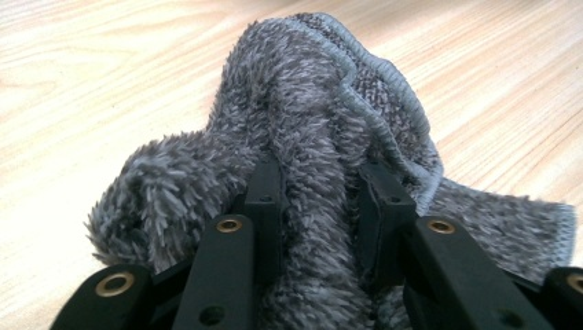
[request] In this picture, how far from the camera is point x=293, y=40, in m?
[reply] It's 0.109 meters away.
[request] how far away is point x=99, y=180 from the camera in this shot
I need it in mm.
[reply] Close to 121 millimeters.
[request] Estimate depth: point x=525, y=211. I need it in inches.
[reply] About 3.9 inches from the camera.
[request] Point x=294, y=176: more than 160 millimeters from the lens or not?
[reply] No
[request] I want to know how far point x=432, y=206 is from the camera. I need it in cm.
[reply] 9.9 centimeters, roughly.
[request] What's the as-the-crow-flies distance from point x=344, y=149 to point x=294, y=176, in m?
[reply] Roughly 0.020 meters in a straight line.
